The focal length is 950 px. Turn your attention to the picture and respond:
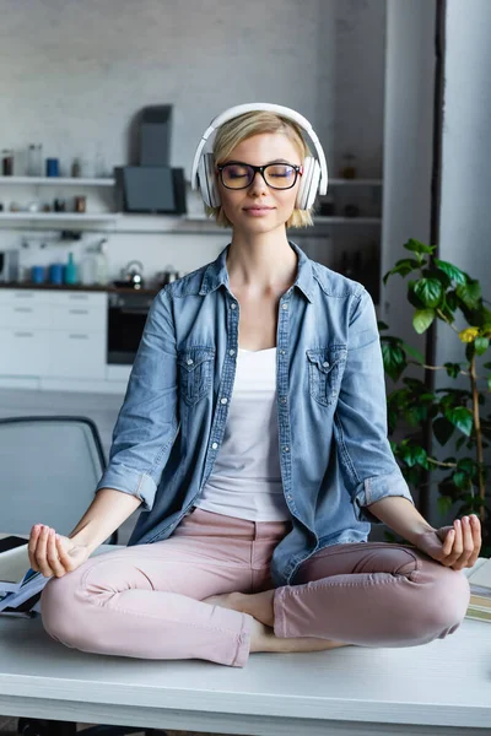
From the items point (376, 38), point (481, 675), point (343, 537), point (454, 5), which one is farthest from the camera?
point (376, 38)

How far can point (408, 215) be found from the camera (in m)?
7.12

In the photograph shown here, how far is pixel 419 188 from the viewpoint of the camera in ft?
22.6

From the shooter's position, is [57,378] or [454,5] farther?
[57,378]

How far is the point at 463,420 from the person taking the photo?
2.97 meters

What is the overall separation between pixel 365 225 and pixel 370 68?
1351 millimetres

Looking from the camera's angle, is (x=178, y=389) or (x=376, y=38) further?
(x=376, y=38)

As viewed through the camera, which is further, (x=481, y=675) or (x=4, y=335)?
(x=4, y=335)

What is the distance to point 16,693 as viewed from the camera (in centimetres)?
126

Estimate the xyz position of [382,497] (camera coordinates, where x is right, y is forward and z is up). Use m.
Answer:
(0.22, 1.56, -0.21)

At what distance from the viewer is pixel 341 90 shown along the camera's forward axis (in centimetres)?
829

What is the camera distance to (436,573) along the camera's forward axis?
1.32m

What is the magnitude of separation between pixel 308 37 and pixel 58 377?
3662 mm

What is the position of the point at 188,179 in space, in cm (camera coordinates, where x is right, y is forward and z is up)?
(-50, 841, 166)

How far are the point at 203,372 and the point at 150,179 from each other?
6.88 metres

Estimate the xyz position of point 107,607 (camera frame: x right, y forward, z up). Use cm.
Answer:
(-19, 131, -33)

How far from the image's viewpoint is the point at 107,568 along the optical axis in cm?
137

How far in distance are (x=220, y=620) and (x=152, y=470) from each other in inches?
13.0

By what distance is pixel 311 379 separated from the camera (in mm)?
1666

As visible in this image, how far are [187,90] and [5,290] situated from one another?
7.86 ft

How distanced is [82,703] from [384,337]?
2063mm

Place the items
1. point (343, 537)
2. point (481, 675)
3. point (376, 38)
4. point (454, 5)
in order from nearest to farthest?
point (481, 675) < point (343, 537) < point (454, 5) < point (376, 38)

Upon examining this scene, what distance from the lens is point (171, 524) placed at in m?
1.64
